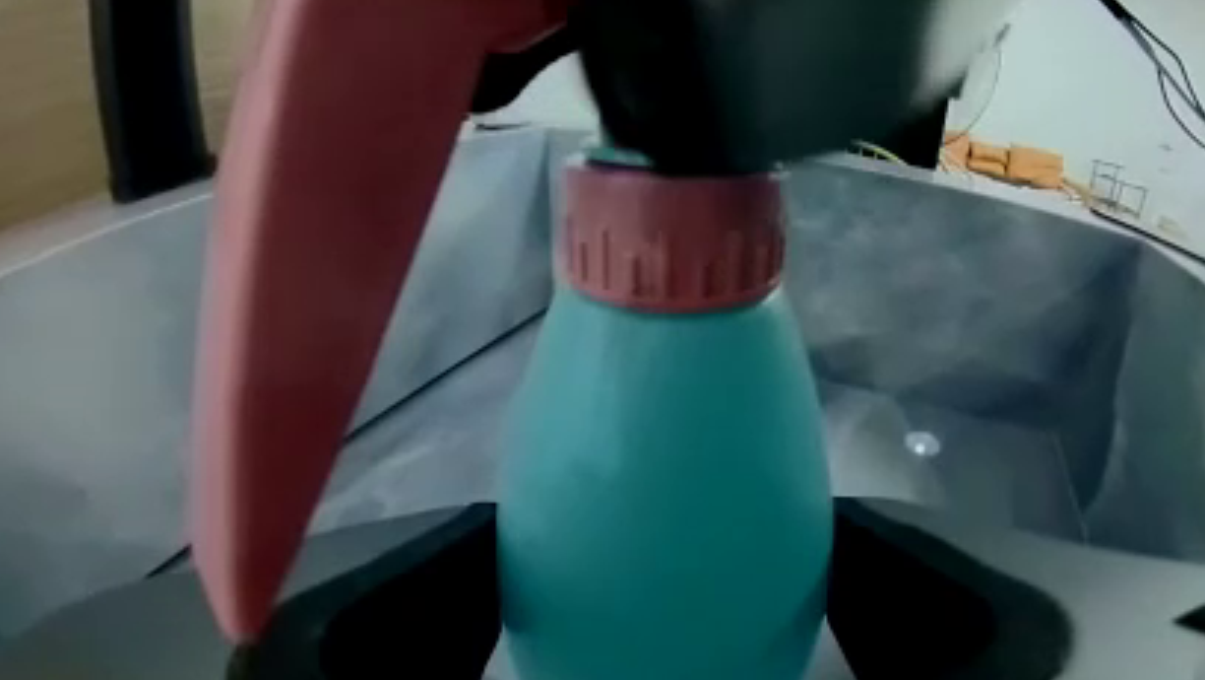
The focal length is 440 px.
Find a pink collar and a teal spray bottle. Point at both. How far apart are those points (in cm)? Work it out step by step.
Pink collar: pixel (671, 235), depth ≈ 5.2 cm
Teal spray bottle: pixel (663, 539), depth ≈ 5.5 cm
Gap across the image ≈ 4.0 cm
Depth gap = 5.5 - 5.2 = 0.3 cm
Total distance = √(gap across the image² + depth gap²) = √(4.0² + 0.3²) = 4.0 cm
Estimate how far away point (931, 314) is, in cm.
22.0
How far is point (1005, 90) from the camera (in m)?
2.704
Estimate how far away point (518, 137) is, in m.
0.263
